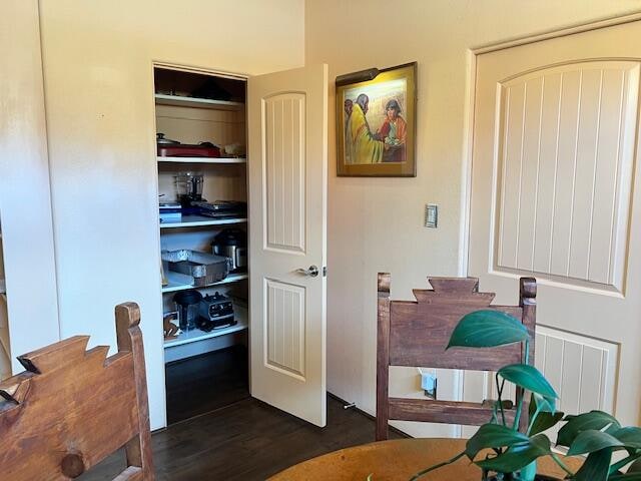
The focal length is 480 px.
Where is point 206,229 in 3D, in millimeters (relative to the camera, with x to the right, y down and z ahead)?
(-873, -81, 3699)

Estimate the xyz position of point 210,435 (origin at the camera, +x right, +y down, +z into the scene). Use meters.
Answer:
(-0.60, 1.06, 2.62)

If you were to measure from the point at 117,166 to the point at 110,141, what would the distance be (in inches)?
4.9

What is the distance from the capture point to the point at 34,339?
2230 millimetres

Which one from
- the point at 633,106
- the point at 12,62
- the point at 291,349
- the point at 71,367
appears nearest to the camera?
the point at 71,367

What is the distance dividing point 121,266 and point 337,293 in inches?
48.5

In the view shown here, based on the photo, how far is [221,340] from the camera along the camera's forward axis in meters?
3.96

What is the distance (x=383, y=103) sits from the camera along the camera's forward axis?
8.25ft

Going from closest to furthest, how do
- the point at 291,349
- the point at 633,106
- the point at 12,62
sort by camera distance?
the point at 633,106
the point at 12,62
the point at 291,349

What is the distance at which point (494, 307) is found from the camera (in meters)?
1.30

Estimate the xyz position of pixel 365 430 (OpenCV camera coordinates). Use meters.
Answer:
(0.25, 1.04, 2.65)

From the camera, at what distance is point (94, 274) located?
237cm

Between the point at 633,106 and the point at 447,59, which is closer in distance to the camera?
the point at 633,106

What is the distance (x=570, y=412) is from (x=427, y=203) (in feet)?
3.55

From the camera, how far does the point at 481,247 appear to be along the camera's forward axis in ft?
7.25

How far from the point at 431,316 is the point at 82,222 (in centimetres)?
177

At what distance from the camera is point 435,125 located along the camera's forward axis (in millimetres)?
2311

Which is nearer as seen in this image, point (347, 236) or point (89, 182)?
point (89, 182)

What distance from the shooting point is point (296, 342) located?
272cm

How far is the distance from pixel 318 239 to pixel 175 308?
4.97ft

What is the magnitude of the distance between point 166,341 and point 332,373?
1.05 m

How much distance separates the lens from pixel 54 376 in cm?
82
